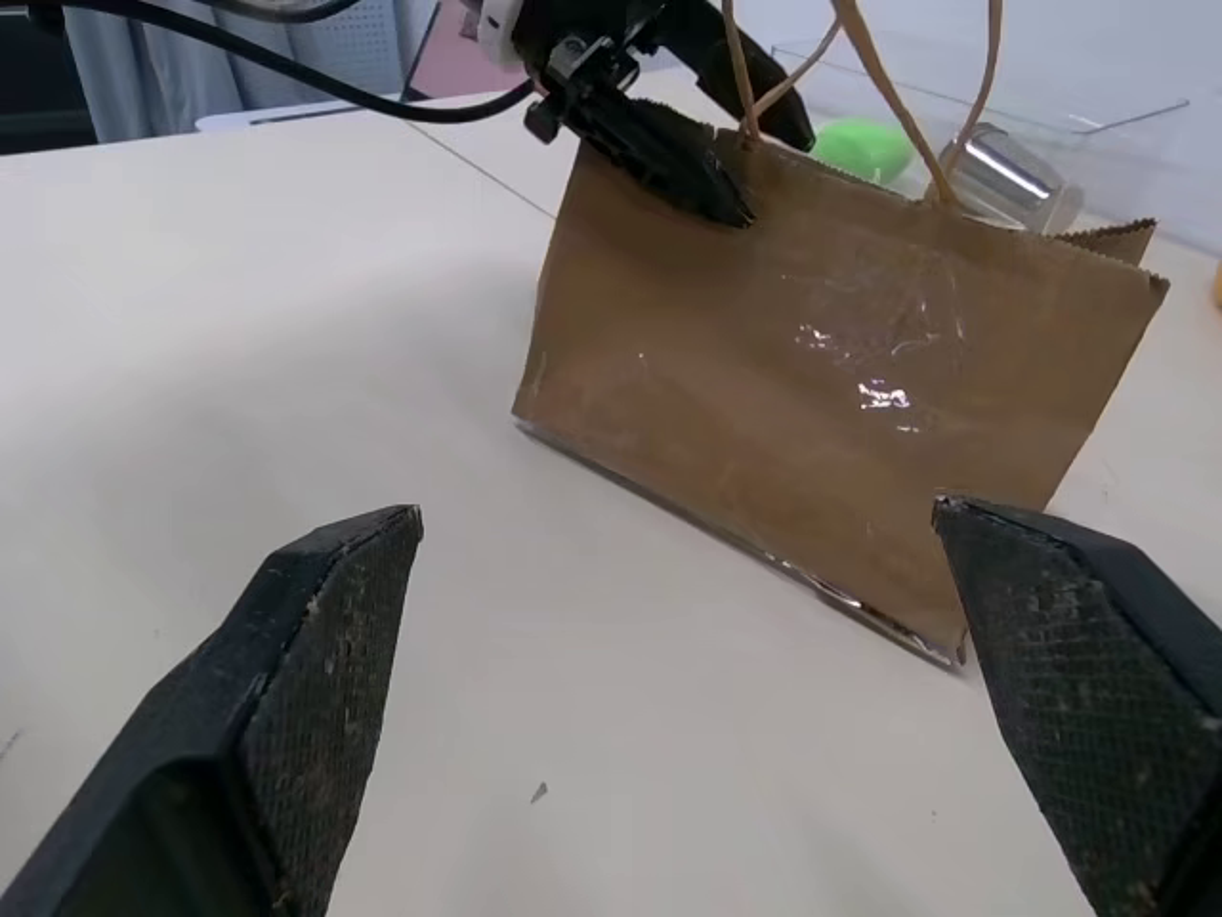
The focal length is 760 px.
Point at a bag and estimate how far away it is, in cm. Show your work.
Pixel: (812, 371)
Opposite edges: (571, 180), (1071, 458)
Apparent size = √((1071 - 571)² + (458 - 180)²) = 572 px
Actual size ≈ 19.8 cm
Depth = focal length · actual size / apparent size = 760 · 19.8 / 572 = 26.3 cm
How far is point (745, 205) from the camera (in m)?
0.264
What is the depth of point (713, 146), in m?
0.261
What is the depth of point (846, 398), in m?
0.259
